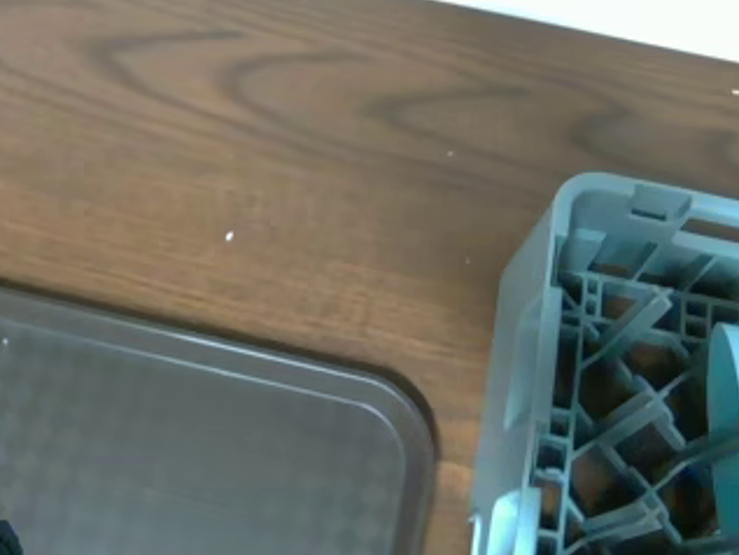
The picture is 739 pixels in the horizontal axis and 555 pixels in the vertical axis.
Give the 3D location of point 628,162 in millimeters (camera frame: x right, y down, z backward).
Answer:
(175, -78, -513)

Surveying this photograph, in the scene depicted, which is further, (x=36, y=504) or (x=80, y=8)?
(x=80, y=8)

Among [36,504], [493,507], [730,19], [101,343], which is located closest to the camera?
[493,507]

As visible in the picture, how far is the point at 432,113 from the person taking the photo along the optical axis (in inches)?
20.42

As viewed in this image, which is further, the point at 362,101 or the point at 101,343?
the point at 362,101

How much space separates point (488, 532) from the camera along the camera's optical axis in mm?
355

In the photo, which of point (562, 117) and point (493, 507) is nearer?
point (493, 507)

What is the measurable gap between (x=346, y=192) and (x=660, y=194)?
194 mm

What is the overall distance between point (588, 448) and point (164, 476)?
0.758ft

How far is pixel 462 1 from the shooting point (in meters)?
0.554

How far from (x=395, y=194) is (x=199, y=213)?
124 millimetres

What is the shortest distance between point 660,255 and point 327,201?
0.203 meters

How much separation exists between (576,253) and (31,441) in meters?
0.321

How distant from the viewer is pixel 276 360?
0.435 meters

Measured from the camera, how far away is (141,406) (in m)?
0.421

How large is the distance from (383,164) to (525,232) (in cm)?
10.2

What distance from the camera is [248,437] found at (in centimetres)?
41.8

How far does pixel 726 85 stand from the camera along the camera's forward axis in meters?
0.545

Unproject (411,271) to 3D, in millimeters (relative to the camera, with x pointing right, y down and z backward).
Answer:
(26, -3, -468)

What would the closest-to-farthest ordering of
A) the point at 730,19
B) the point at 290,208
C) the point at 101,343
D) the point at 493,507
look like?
the point at 493,507, the point at 101,343, the point at 290,208, the point at 730,19

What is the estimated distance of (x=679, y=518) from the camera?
0.403 m

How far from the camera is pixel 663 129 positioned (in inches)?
20.68

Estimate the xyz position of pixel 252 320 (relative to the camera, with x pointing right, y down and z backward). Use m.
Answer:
(-0.069, 0.026, -0.448)
